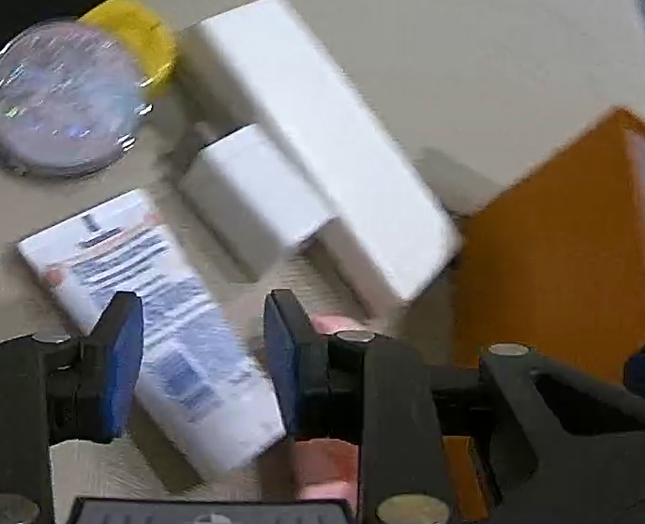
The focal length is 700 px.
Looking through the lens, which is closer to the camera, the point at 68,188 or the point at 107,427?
the point at 107,427

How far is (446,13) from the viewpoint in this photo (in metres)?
0.45

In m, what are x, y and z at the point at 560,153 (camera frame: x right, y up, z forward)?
(0.115, 0.048, 0.320)

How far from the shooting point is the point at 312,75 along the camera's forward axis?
0.32m

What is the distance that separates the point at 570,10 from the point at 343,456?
1.555 feet

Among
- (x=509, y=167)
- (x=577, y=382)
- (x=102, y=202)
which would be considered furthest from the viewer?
(x=509, y=167)

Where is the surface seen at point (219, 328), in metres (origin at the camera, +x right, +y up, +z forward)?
(-0.038, -0.025, 0.258)

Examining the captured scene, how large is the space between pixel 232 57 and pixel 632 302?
195mm

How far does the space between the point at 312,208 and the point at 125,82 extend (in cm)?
9.5

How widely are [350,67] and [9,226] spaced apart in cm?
20.9

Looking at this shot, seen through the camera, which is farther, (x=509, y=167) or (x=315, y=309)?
(x=509, y=167)

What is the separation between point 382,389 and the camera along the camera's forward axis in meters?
0.09

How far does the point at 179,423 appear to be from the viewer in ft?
0.76

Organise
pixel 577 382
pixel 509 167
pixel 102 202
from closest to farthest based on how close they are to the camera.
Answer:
pixel 577 382, pixel 102 202, pixel 509 167

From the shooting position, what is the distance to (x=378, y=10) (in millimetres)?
415

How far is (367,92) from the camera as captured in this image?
37.7 centimetres

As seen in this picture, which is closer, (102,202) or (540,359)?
(540,359)

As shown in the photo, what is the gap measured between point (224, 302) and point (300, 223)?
0.04 meters

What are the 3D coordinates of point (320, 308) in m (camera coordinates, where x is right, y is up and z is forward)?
(-0.001, -0.021, 0.308)

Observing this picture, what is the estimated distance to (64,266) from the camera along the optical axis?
0.25 metres

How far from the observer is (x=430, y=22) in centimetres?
43.8

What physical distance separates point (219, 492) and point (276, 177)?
0.13m

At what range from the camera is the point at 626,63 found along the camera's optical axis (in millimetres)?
588
